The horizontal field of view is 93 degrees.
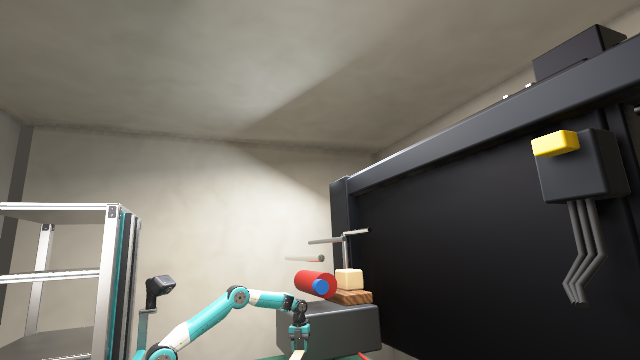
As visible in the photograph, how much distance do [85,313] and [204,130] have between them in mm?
2038

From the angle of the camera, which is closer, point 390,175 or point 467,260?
point 467,260

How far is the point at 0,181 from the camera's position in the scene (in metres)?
2.671

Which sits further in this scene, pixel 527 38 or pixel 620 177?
pixel 527 38

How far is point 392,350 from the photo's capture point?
3.848m

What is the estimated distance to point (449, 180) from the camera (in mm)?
1885

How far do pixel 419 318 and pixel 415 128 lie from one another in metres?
2.171

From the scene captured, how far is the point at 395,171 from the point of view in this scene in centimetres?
223.4

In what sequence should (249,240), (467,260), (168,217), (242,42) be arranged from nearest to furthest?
(467,260) < (242,42) < (168,217) < (249,240)

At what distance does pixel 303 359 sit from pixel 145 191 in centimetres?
236.6

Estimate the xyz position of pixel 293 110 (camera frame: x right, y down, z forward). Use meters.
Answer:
(-0.255, -0.668, 2.949)

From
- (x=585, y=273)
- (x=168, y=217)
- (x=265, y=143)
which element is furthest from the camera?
(x=265, y=143)

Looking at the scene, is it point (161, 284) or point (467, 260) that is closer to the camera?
point (161, 284)

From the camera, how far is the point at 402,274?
2.270m

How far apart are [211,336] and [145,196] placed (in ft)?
5.244

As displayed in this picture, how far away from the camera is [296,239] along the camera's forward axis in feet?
12.154

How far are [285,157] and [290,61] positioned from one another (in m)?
1.808

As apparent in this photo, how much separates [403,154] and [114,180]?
2860mm

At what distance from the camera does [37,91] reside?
241.0 cm

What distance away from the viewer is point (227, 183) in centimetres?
354.7

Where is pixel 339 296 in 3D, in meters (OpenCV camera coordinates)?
(0.148, 0.883, 2.326)

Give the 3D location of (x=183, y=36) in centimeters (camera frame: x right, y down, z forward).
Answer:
(-83.9, -88.2, 188.5)

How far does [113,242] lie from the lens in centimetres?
107.5
